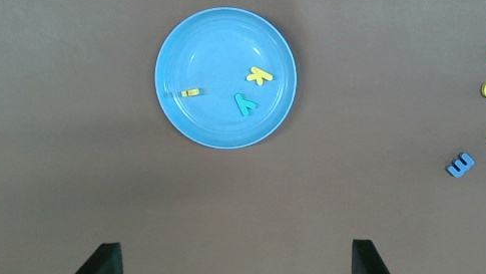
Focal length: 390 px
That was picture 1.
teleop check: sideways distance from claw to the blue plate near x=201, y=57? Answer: 7.8 cm to the left
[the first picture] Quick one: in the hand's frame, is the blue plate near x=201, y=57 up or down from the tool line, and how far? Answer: 9.0 cm up
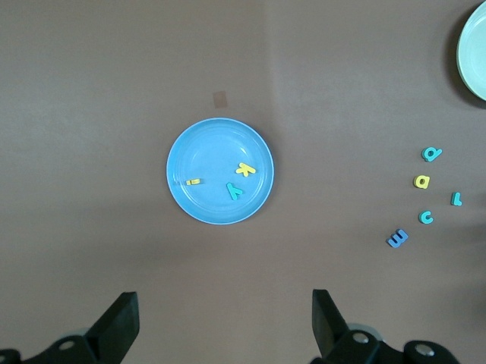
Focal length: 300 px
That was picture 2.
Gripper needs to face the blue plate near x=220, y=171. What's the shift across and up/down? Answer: 3.7 cm to the left and 5.3 cm up
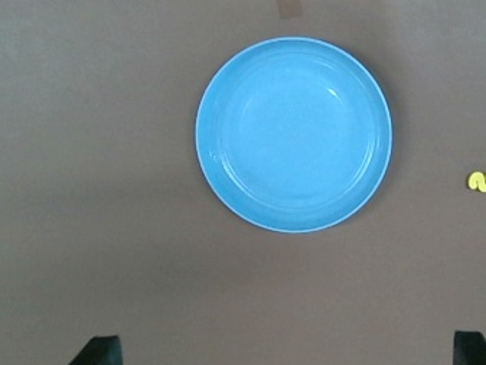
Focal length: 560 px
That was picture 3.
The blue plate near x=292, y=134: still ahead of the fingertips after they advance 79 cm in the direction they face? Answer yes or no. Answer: no
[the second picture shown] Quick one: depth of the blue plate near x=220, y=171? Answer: around 55.9 cm
